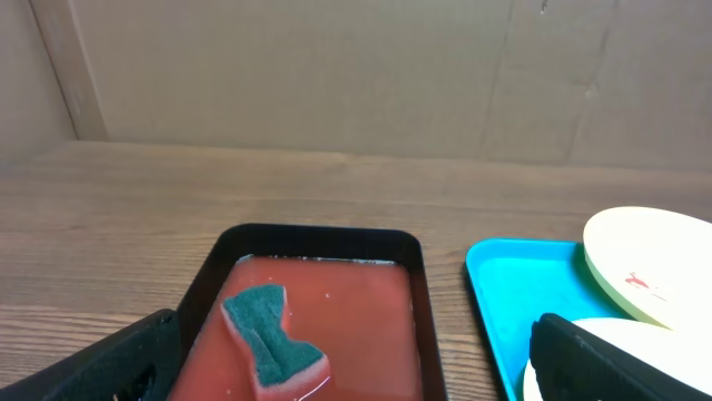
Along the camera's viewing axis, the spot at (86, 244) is 39 cm out.
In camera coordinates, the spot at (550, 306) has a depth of 32 cm.
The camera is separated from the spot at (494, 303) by 32 cm.
